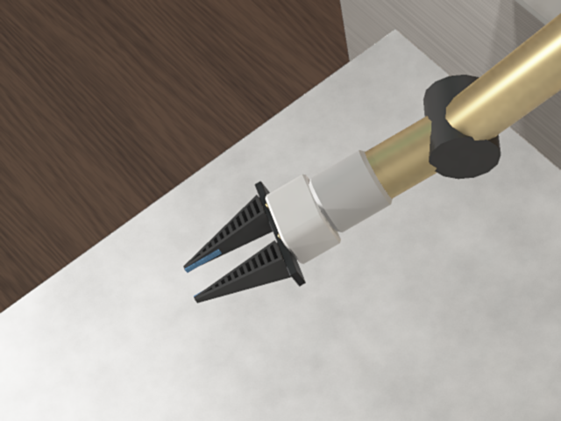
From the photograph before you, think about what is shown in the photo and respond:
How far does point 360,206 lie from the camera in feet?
4.685

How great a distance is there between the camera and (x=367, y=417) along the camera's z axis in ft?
5.942

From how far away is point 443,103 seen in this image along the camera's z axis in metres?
1.419

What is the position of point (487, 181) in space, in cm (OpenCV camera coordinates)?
(20.4, -2.9, 194.1)

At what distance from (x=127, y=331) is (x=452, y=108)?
593 mm

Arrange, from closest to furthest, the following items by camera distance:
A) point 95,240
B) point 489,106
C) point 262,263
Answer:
point 489,106 < point 262,263 < point 95,240

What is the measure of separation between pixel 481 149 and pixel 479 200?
0.523 meters

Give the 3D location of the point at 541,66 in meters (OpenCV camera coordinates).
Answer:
(0.169, -0.093, 1.277)

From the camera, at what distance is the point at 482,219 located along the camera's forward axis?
6.288 ft

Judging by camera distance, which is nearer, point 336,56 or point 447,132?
point 447,132

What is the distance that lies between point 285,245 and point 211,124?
1.688 metres

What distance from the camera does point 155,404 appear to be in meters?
1.847

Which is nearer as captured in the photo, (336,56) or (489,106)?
(489,106)

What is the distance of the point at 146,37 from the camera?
3230 mm

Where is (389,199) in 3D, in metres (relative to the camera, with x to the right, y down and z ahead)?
(0.079, -0.008, 1.435)

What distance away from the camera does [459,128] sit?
1.398 metres

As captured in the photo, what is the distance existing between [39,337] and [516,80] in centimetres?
74.3

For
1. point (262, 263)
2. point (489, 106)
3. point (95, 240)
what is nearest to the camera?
point (489, 106)

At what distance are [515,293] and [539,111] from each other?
485 millimetres

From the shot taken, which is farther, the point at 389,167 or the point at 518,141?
the point at 518,141

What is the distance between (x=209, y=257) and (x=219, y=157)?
0.532m

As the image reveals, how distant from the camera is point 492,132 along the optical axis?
4.538 feet

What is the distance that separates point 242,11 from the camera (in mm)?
3235
